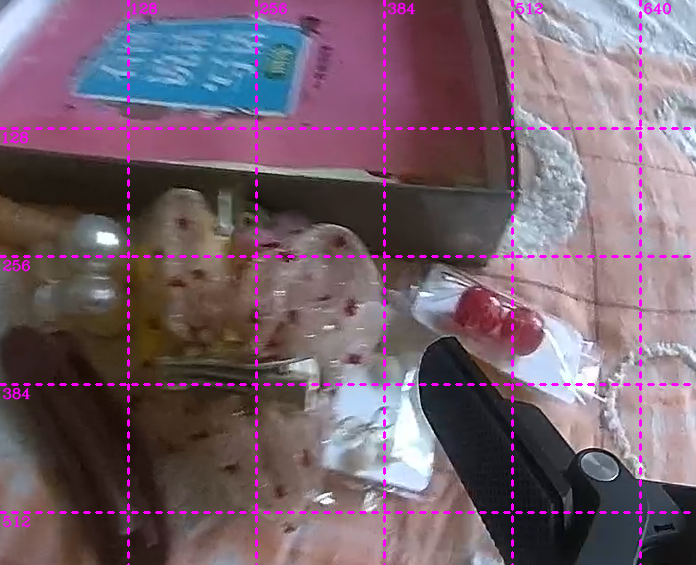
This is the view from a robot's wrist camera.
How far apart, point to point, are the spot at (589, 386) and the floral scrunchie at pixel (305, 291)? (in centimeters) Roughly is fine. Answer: roughly 12 centimetres
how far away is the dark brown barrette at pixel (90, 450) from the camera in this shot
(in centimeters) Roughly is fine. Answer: roughly 17 centimetres
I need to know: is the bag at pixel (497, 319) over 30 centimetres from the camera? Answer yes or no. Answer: no
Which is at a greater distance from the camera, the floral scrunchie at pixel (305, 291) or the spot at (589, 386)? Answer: the spot at (589, 386)
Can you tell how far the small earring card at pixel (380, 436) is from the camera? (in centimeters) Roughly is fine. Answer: roughly 19 centimetres
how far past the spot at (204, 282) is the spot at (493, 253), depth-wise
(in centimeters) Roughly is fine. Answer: roughly 6 centimetres
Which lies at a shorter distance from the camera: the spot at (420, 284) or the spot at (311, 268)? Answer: the spot at (311, 268)
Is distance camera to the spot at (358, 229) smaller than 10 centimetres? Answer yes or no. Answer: no
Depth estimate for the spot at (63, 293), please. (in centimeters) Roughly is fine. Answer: roughly 19 centimetres
